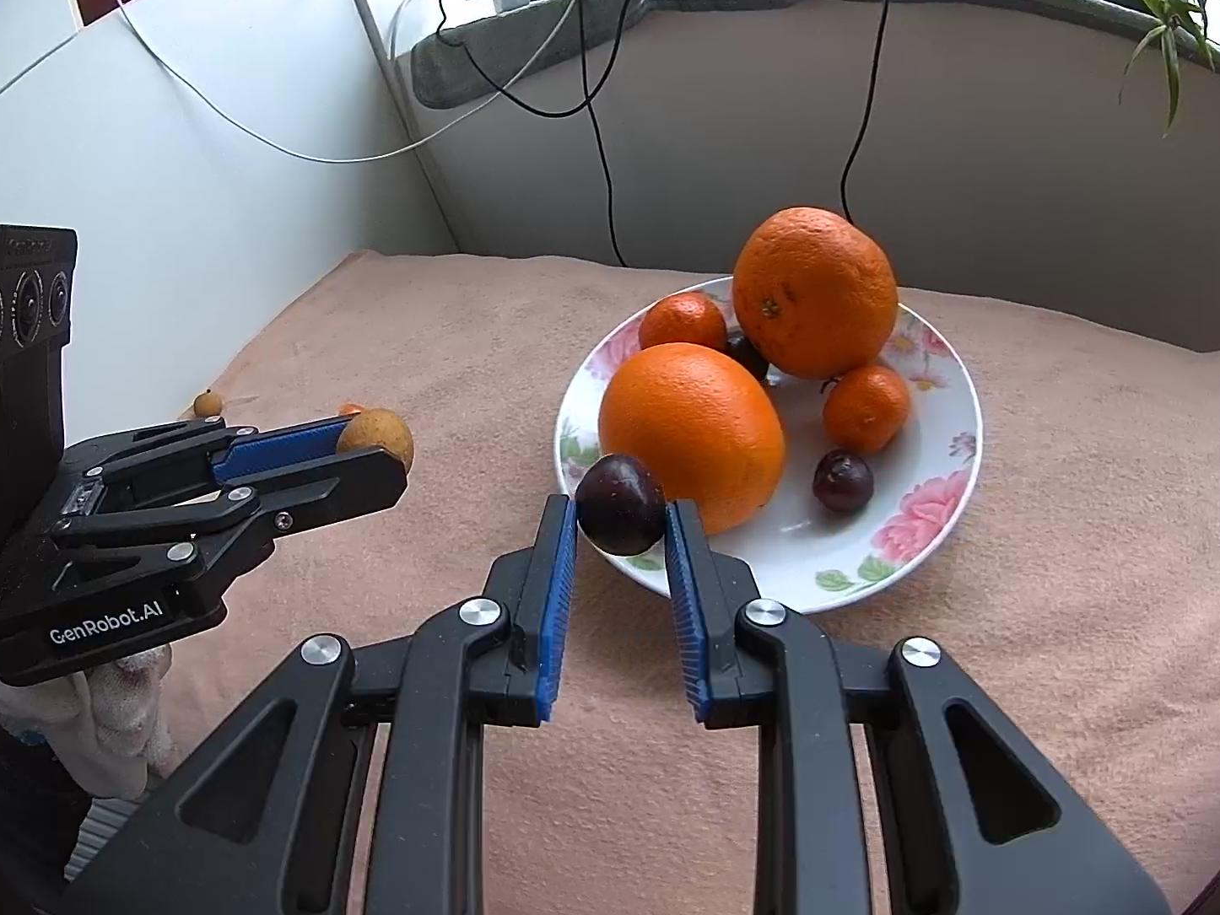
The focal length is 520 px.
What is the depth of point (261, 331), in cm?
44.5
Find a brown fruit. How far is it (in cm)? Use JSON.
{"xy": [375, 434], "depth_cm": 14.6}
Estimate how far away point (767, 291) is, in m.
0.20
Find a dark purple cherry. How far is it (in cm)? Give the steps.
Location: (619, 503)
Opposite edges: (588, 469), (651, 547)
Apparent size = sqrt((651 - 588)**2 + (547 - 469)**2) = 100 px
Actual size ~ 2.4 cm
Distance = focal length * actual size / apparent size = 520 * 2.4 / 100 = 12.5 cm
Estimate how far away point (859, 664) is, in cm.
6.7
